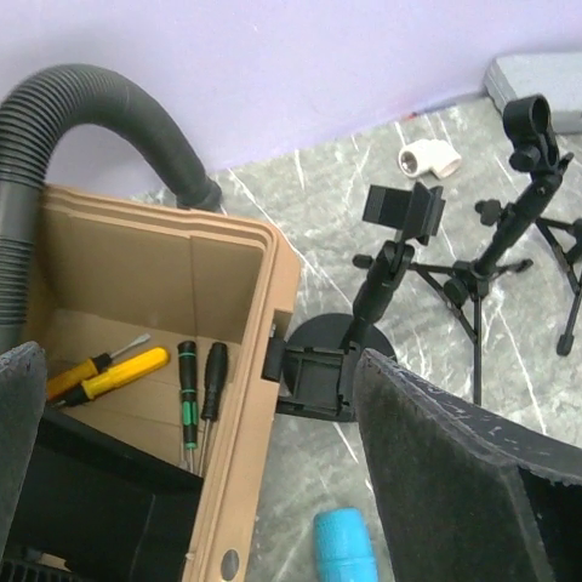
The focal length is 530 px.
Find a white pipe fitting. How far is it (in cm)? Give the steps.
Position in the image: (428, 154)
Edges: (399, 157), (461, 160)
Apparent span = √((461 − 399)² + (160 − 157)²) = 62 px
True span ≈ 7.2 cm
Depth = focal length × true span / apparent span = 530 × 7.2 / 62 = 61.5 cm
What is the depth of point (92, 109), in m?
0.413
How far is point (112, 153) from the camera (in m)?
0.564
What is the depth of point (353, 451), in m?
0.467
